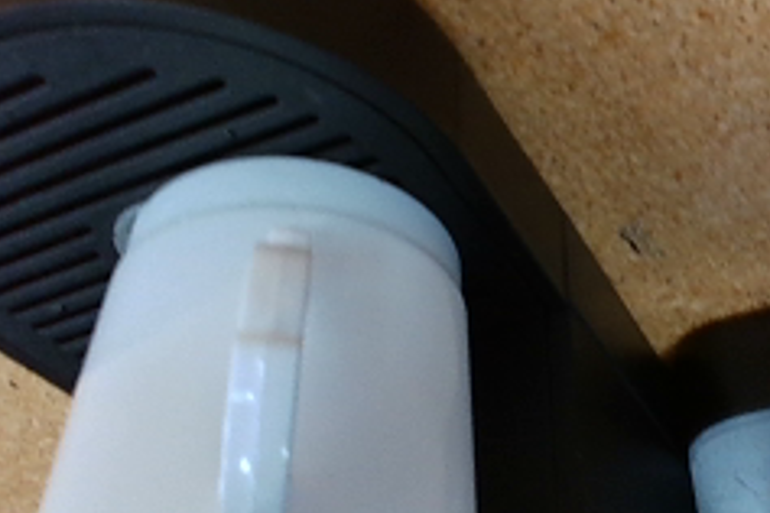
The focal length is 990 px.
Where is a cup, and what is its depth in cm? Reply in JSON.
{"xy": [261, 482], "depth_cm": 11.7}
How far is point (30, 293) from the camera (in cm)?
20.4
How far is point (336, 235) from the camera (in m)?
0.167
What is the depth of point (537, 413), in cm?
20.1
